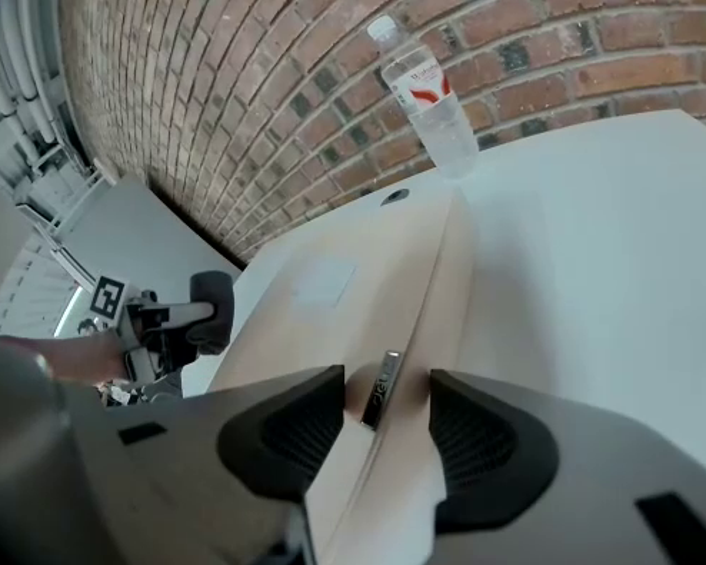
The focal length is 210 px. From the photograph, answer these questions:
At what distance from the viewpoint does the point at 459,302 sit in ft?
0.46

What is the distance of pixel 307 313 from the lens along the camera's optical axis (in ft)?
0.53

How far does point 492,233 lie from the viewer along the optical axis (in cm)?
17.9

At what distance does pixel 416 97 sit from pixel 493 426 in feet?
0.97

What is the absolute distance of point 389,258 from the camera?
0.470ft

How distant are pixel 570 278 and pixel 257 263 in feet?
2.72

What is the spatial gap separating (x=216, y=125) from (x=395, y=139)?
1.624 feet

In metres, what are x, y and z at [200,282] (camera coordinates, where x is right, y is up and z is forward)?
(-0.227, -0.003, 0.296)

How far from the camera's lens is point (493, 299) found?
148mm

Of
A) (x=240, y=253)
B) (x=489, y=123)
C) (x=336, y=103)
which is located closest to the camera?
(x=489, y=123)

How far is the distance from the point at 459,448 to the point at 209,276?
0.36m

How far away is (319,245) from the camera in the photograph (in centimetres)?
20.6

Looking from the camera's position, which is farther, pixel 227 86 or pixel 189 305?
pixel 227 86

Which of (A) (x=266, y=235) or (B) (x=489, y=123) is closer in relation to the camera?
(B) (x=489, y=123)

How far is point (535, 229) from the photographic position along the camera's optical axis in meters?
0.15

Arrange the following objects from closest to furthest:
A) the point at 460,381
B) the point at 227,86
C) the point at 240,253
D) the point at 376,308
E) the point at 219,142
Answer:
1. the point at 460,381
2. the point at 376,308
3. the point at 227,86
4. the point at 219,142
5. the point at 240,253

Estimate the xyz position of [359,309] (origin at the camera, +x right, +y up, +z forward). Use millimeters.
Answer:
(4, -17, 138)

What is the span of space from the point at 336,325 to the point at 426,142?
0.27 meters

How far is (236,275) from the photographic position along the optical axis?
1.15 m

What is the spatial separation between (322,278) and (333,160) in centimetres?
36.9

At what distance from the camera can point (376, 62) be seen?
23.4 cm

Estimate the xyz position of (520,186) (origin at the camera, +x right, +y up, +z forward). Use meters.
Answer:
(0.184, 0.105, 0.181)
